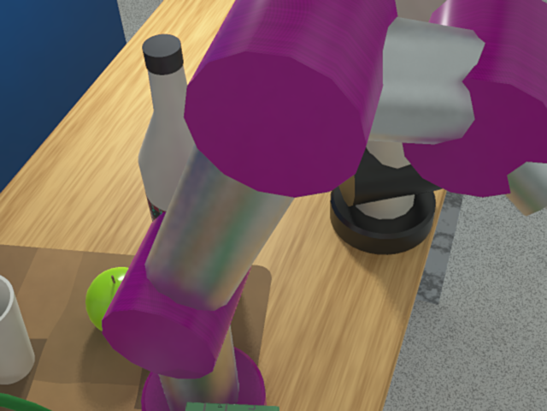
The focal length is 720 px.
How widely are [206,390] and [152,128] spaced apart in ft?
0.715

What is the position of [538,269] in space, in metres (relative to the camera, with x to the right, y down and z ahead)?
(0.658, 0.158, 1.797)

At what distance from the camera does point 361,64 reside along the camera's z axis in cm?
31.8

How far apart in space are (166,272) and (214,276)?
36mm

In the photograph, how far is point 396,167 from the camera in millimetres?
716

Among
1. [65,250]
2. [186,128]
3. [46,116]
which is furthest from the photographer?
[46,116]

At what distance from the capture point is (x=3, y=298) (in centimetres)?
68.0

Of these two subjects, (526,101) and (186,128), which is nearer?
(526,101)

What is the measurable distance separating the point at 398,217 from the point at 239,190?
0.427 meters

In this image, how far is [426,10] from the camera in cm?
54.5

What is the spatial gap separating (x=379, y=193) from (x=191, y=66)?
1.376 ft

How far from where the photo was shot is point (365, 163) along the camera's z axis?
0.712 meters

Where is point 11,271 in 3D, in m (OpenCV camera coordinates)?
(-0.287, 0.073, 0.794)

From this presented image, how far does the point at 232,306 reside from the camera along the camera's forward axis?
522mm

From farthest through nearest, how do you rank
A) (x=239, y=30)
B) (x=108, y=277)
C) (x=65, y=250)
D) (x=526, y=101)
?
1. (x=65, y=250)
2. (x=108, y=277)
3. (x=526, y=101)
4. (x=239, y=30)

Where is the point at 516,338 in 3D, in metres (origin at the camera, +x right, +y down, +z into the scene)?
(0.559, 0.306, 1.667)

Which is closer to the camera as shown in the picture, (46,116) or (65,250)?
(65,250)

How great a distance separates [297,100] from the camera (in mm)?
309

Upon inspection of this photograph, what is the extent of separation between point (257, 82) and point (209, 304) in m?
0.218

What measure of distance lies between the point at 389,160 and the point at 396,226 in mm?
95

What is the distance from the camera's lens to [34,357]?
0.720m

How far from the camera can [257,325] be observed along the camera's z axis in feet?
2.416
